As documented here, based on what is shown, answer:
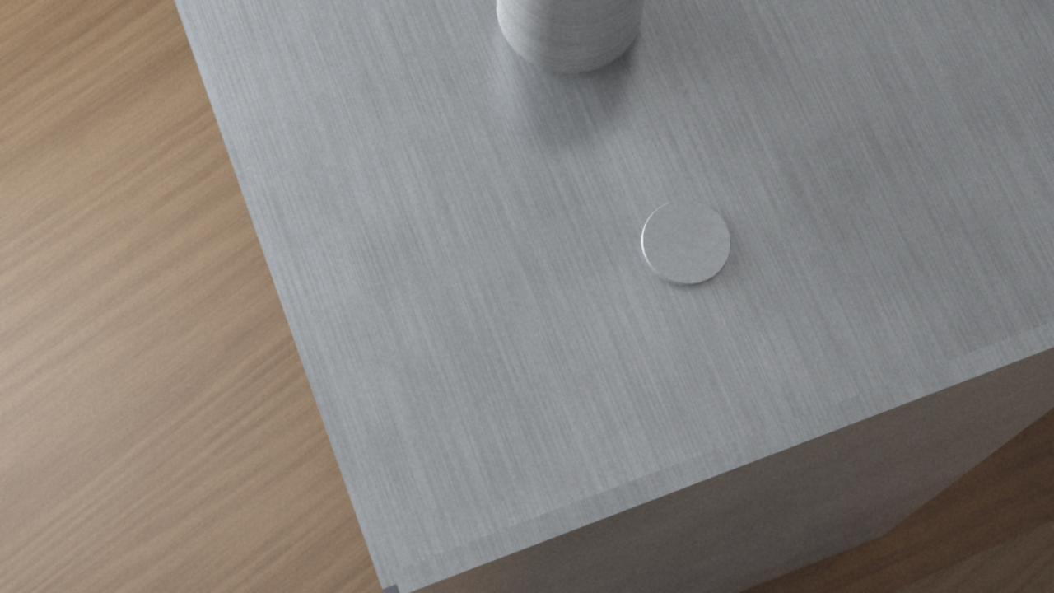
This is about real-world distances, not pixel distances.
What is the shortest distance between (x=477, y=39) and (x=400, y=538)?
13.0 cm

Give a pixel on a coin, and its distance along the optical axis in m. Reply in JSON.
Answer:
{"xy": [686, 242], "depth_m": 0.393}

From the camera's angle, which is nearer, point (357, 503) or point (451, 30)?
point (357, 503)

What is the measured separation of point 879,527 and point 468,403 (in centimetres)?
35.5

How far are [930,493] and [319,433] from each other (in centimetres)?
28.4

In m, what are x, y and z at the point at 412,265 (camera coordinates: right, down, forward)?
(-0.028, -0.008, 0.392)

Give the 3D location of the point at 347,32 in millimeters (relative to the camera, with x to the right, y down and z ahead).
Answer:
(-46, -68, 412)

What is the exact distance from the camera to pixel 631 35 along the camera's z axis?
406 millimetres

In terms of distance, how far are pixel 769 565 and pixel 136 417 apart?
11.96 inches

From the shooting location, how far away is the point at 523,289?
0.39m

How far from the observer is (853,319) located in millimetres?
390

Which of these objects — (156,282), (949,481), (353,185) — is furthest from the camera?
(156,282)

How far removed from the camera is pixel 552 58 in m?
0.40

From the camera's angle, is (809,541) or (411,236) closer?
(411,236)

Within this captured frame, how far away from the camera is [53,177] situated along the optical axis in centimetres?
78.8

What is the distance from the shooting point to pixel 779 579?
0.73 metres

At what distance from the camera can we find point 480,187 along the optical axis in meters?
0.40

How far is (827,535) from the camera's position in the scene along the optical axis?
63.1cm
